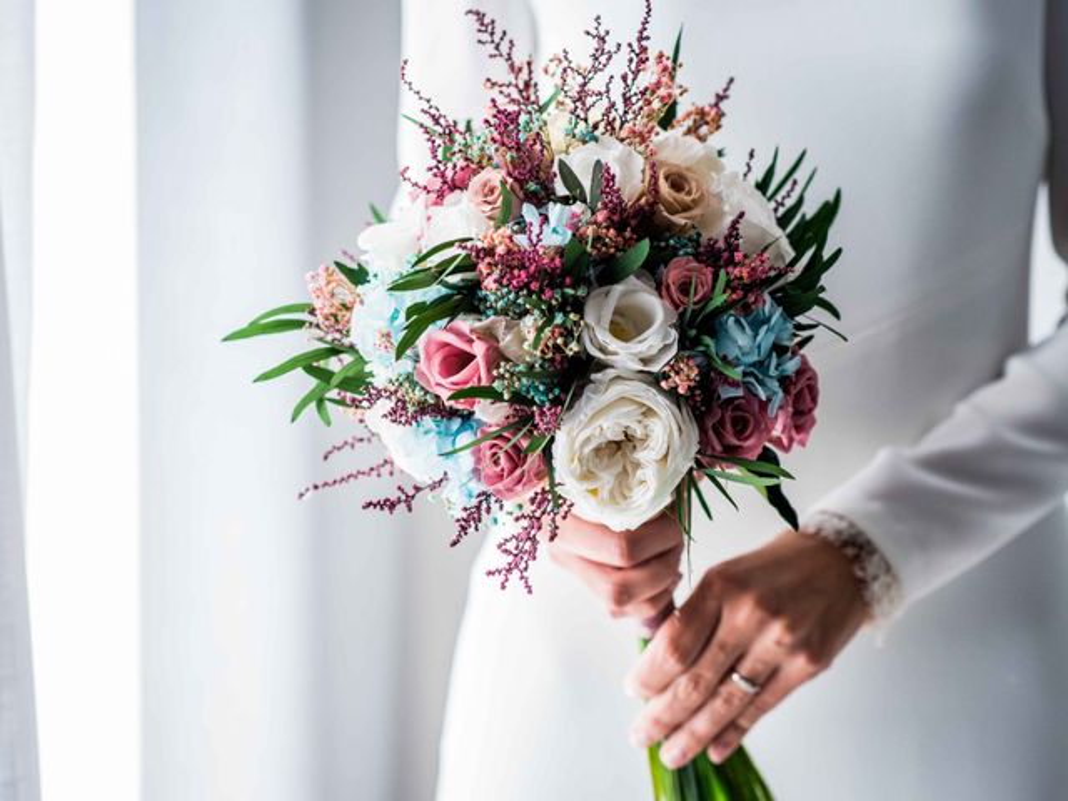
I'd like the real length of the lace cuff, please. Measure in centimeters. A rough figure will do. approx. 8 cm
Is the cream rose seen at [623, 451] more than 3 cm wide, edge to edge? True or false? true
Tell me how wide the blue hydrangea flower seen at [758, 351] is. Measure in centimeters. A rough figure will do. approx. 5 cm
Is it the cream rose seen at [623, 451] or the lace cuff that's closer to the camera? the cream rose
